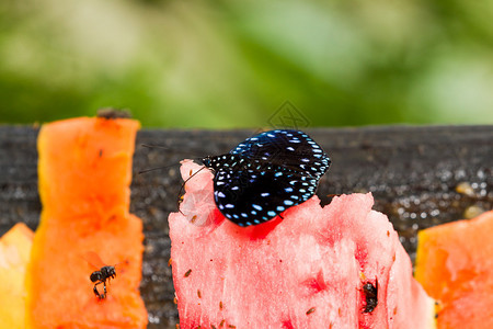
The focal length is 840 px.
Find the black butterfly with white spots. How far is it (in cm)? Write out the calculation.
Location: (266, 176)
Endpoints: (214, 199), (323, 151)
Span in pixels = √((323 - 214)² + (199 - 151)²) = 119 px
Actual span ≈ 4.2 cm
Depth = focal length · actual span / span in pixels = 840 · 4.2 / 119 = 29.6 cm
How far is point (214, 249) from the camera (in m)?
0.307
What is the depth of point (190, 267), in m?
0.305
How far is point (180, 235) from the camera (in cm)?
30.5
